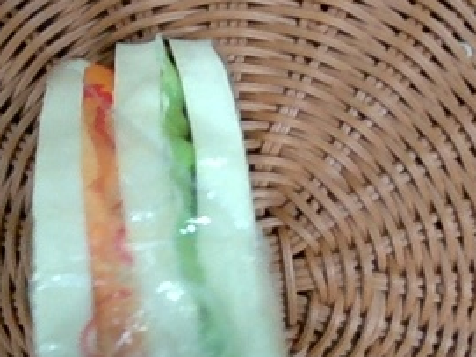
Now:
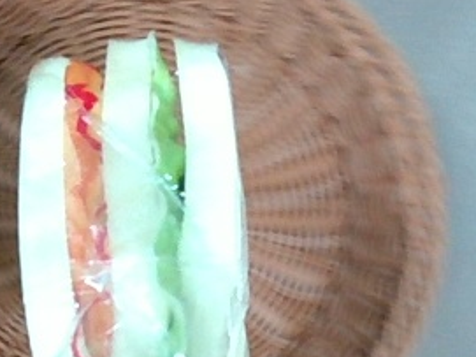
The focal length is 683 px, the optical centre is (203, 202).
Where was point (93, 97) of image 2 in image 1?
moved
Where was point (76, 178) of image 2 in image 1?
moved
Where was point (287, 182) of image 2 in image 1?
out of view
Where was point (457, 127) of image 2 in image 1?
out of view
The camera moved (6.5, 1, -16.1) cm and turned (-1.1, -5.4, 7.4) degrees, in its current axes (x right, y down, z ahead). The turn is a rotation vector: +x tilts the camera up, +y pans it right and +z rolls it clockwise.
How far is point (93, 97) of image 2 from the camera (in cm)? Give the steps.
In image 1: it moved, so can't triangulate
Depth by eye ≈ 14.5 cm
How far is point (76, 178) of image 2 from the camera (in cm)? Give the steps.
In image 1: it moved, so can't triangulate
Depth by eye ≈ 13.7 cm
